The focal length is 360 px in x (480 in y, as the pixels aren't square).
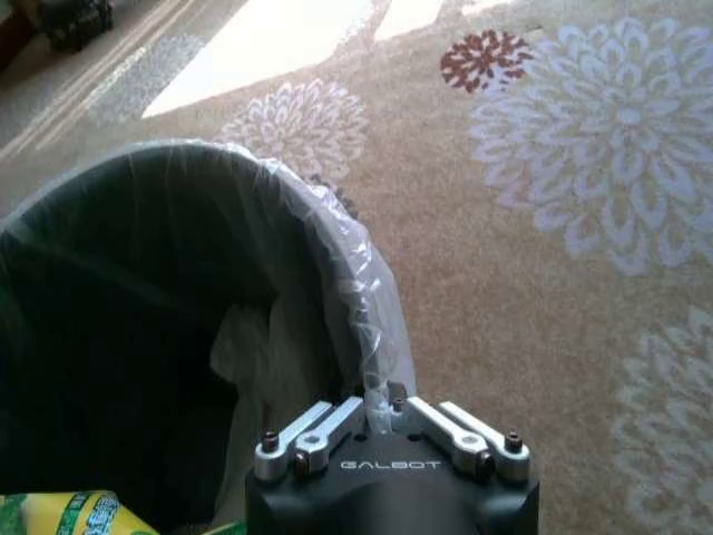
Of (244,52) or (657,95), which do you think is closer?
(657,95)

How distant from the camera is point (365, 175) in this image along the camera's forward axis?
2.459 feet

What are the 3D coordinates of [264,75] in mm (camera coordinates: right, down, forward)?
(-282, -443, 1068)

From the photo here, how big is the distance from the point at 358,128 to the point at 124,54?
3.906ft

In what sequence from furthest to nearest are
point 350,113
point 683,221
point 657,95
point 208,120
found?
point 208,120 > point 350,113 > point 657,95 > point 683,221

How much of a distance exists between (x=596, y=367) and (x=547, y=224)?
0.646 ft

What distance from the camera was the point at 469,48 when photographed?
0.894 meters

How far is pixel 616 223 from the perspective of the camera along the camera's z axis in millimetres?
563

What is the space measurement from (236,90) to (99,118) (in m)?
0.516

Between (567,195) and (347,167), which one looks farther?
(347,167)

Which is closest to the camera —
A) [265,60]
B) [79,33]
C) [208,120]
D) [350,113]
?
[350,113]

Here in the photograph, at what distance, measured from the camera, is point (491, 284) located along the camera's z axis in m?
0.560

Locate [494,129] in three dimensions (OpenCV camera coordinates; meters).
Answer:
(0.273, -0.220, 0.730)

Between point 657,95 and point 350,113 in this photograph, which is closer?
point 657,95

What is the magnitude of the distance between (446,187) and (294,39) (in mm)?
733

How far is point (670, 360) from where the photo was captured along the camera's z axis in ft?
1.480

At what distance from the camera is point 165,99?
1.141m

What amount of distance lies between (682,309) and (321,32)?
103.9cm

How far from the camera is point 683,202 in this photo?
0.554 meters

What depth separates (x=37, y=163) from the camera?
1.128 metres

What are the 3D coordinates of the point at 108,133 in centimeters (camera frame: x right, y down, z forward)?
(-78.7, -33.1, 112.2)

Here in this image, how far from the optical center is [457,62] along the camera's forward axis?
874 mm

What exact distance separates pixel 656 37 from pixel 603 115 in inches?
9.05
